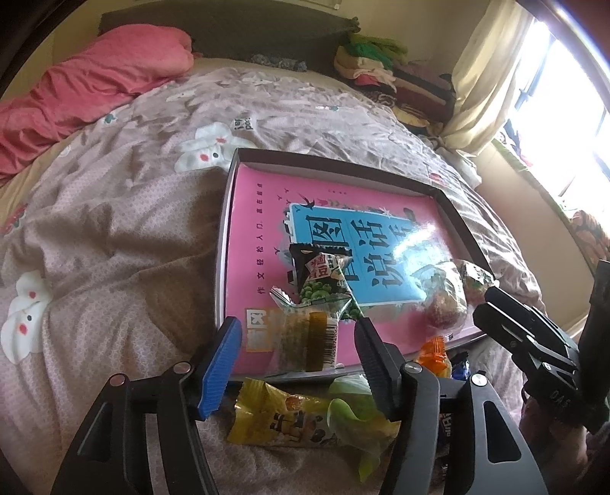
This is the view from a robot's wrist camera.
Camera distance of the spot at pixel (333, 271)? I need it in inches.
The depth is 6.4 in.
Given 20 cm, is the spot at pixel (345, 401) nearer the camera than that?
yes
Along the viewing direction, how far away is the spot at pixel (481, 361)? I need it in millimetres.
Its depth is about 180 mm.
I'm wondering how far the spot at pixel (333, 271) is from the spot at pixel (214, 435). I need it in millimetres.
Best guess: 128 mm.
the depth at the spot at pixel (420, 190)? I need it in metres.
I'd estimate 0.307 m.
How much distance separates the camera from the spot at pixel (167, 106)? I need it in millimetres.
Roughly 353 mm.
